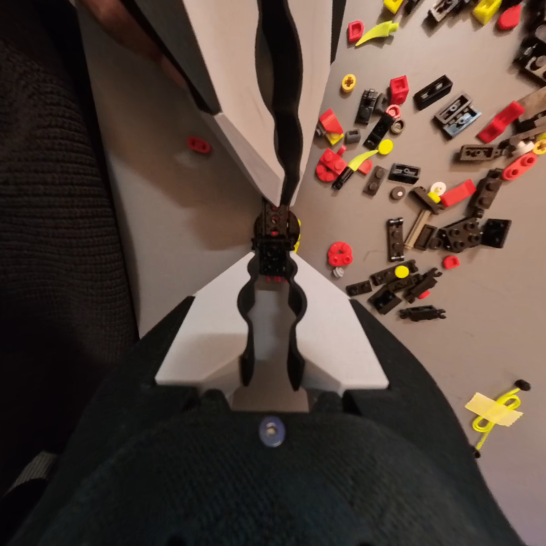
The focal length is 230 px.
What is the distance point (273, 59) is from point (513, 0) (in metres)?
0.123

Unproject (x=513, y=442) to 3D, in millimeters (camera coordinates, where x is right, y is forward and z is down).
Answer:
(185, 176, 130)

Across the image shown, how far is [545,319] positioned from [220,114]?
0.224 m

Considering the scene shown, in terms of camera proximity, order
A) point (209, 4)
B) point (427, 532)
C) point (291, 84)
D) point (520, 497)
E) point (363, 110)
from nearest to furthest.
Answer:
point (427, 532) < point (209, 4) < point (291, 84) < point (363, 110) < point (520, 497)

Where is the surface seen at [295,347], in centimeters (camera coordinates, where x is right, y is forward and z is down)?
(0.7, 7.4, 2.4)

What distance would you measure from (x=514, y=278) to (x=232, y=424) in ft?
0.627

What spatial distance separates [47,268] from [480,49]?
0.286m

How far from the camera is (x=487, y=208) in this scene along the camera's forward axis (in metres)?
0.134

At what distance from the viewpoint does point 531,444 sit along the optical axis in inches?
6.83

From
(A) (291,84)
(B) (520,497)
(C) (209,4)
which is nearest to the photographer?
(C) (209,4)

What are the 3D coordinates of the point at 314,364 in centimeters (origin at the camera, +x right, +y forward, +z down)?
(1.2, 6.8, 2.7)

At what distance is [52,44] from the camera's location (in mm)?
146

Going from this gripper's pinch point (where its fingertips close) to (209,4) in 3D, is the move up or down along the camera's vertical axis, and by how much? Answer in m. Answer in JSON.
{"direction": "up", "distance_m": 0.063}

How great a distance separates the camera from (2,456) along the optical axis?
0.511ft

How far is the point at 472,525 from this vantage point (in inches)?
1.51

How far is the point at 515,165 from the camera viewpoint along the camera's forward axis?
5.04 inches

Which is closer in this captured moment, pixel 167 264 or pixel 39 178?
pixel 39 178

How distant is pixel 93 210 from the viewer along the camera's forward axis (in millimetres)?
156

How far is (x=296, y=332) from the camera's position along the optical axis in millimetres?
79

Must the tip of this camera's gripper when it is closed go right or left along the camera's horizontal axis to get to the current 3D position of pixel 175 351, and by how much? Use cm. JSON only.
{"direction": "left", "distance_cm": 3.0}

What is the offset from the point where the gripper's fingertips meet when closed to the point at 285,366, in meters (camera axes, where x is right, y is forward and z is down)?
(0.011, 0.045, 0.095)

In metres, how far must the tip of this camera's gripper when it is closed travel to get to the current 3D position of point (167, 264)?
0.098

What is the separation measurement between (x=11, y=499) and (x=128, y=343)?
15.5cm

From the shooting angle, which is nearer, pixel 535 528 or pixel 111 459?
pixel 111 459

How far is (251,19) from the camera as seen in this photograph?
7.4 centimetres

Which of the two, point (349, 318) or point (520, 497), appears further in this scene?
point (520, 497)

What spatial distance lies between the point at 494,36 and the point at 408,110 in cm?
4.7
